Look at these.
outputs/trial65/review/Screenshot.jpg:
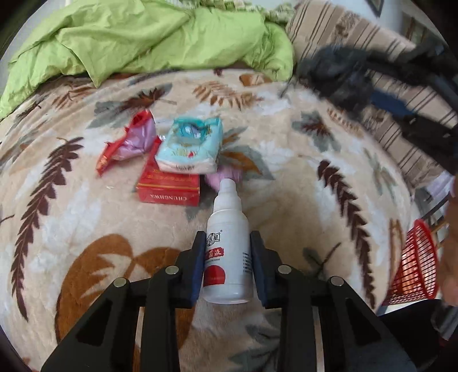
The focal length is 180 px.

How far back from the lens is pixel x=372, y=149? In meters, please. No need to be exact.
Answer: About 0.36m.
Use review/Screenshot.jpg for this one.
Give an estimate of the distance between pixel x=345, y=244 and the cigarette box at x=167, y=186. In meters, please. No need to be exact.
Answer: About 0.19m.
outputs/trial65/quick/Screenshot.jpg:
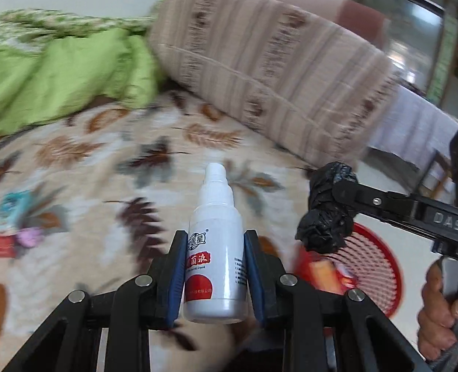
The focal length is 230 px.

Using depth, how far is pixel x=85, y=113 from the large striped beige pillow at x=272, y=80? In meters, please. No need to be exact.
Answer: About 0.53m.
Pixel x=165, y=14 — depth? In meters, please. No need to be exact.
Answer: About 0.56m.
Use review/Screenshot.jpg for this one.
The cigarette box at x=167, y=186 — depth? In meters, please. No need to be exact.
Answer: About 0.14m.
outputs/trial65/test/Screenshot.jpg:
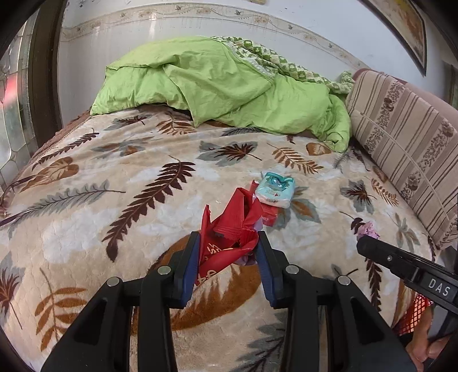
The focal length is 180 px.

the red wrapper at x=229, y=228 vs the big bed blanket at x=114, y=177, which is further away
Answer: The big bed blanket.
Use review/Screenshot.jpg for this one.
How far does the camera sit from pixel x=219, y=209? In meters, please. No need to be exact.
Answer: About 0.12m.
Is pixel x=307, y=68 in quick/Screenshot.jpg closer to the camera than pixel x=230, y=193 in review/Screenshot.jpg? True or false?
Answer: False.
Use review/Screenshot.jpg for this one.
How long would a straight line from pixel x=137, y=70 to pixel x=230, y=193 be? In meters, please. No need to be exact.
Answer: About 0.45m.
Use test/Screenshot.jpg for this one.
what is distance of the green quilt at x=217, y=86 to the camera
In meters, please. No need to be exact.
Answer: About 0.48m.
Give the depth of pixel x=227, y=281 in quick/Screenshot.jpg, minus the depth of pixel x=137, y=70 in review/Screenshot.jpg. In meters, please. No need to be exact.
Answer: -0.24m.
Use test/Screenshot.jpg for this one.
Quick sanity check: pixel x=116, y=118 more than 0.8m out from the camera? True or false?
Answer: False.
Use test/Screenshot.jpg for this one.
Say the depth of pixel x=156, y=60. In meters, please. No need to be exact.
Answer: About 0.42m.
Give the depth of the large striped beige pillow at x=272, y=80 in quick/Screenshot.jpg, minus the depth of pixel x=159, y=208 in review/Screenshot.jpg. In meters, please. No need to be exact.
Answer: 0.35m.
